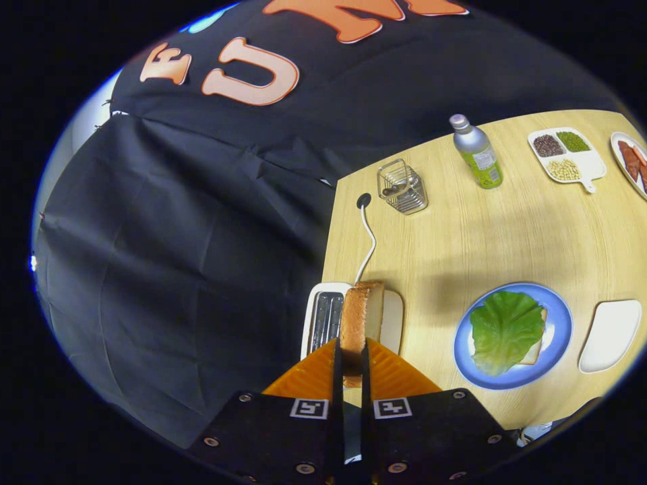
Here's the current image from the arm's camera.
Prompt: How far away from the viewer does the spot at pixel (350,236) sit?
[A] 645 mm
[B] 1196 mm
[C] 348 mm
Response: A

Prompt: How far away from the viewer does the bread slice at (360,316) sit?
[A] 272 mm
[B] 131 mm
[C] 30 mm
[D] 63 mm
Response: B

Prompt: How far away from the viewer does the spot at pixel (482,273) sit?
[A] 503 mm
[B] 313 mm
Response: B

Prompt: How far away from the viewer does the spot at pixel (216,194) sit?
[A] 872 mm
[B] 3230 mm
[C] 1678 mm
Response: A

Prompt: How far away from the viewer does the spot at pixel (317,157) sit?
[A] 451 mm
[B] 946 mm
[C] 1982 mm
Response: B

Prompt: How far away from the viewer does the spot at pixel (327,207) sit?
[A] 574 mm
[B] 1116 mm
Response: B

